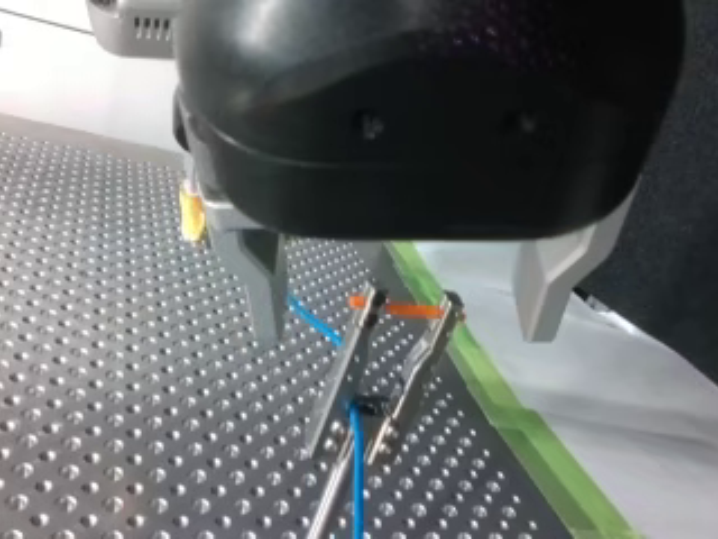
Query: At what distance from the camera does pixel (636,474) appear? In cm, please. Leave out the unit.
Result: 48.0
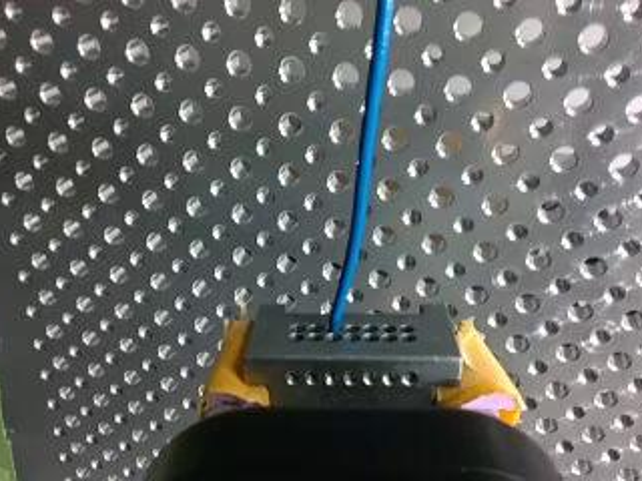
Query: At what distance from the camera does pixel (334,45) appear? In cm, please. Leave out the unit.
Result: 21.4
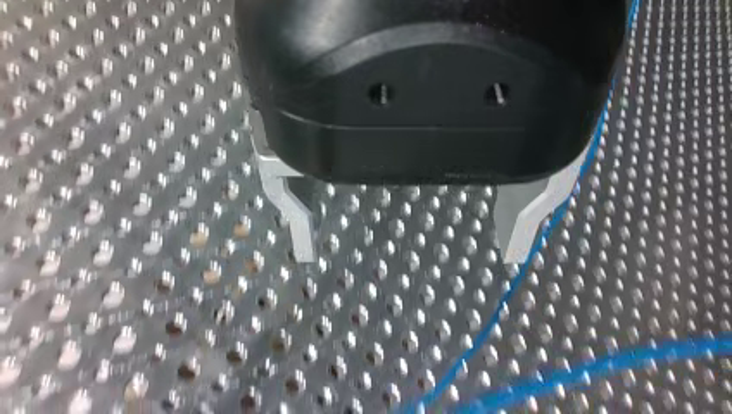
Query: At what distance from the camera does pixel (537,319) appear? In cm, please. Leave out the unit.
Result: 29.0
